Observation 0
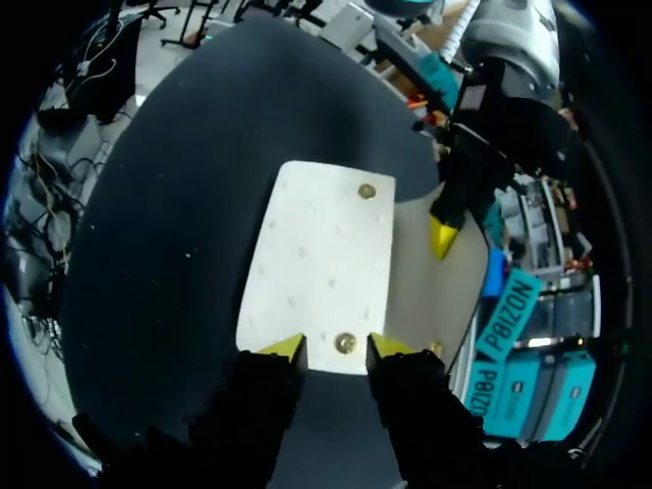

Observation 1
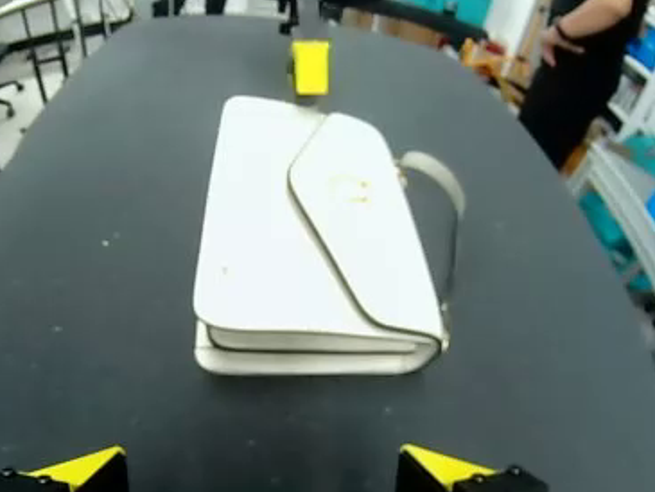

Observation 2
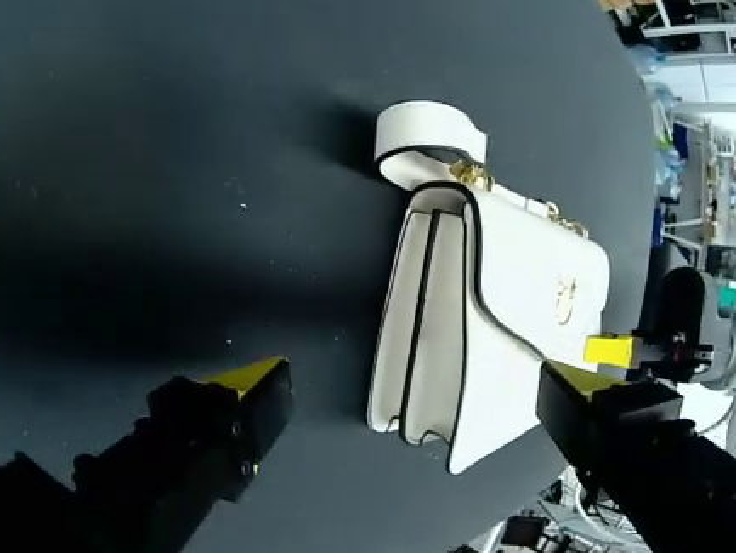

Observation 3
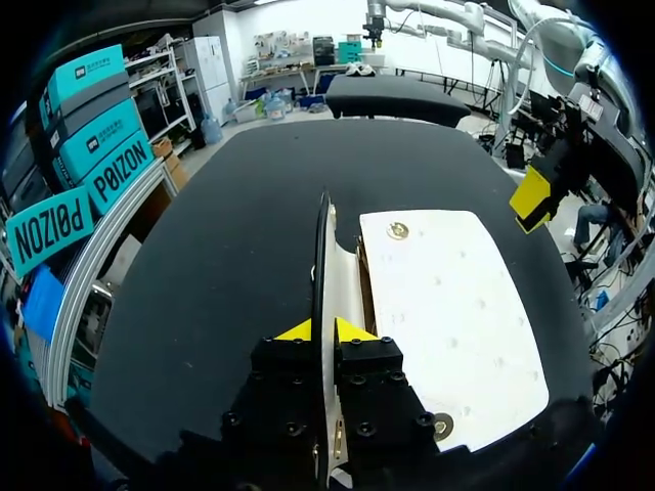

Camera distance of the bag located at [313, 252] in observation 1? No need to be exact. It's 200 mm away.
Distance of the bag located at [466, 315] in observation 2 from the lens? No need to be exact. Around 142 mm.
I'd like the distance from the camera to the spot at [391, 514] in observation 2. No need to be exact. It's roughly 219 mm from the lens.
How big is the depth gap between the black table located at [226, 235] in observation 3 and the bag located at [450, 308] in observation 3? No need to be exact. Around 154 mm deeper.
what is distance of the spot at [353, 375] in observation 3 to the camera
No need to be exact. Looks like 71 mm.
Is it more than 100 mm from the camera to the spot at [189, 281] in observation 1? Yes
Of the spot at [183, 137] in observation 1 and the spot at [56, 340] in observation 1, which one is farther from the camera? Looks like the spot at [183, 137] in observation 1.
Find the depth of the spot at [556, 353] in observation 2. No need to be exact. Somewhere near 198 mm.
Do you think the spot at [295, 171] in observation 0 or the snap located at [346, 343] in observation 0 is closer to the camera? It looks like the snap located at [346, 343] in observation 0 is nearer.
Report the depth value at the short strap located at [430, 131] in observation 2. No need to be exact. It's roughly 130 mm from the lens.
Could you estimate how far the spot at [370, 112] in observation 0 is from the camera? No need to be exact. 422 mm or so.
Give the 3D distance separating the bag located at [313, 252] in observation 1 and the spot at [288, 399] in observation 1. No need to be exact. Approximately 82 mm.
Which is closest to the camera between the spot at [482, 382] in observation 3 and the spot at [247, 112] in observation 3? Pretty sure it's the spot at [482, 382] in observation 3.
